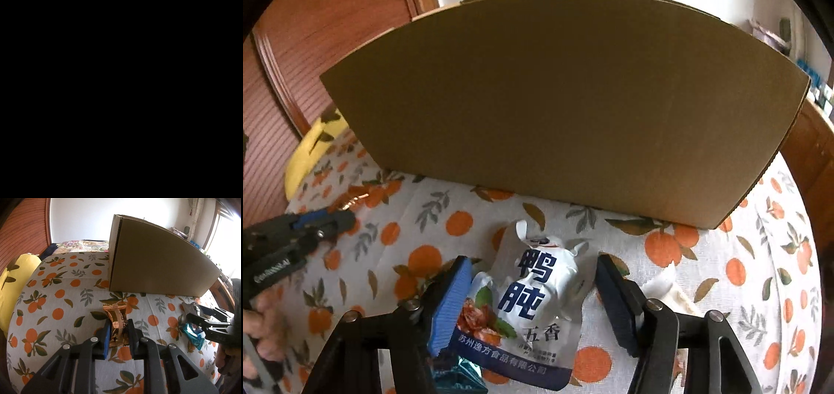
- the crinkled copper-gold snack wrapper located at column 116, row 318 distance from the tall cardboard box located at column 153, row 261 (inches): 3.6
- pixel column 63, row 338 range from camera (inches): 3.9
- the tall cardboard box located at column 153, row 261 depth (from camera) (inches): 4.5
- real distance the teal packet located at column 192, row 336 to the orange-print tablecloth located at column 60, row 303 (inches): 9.7
- the crinkled copper-gold snack wrapper located at column 116, row 318 depth estimate (inches): 4.3
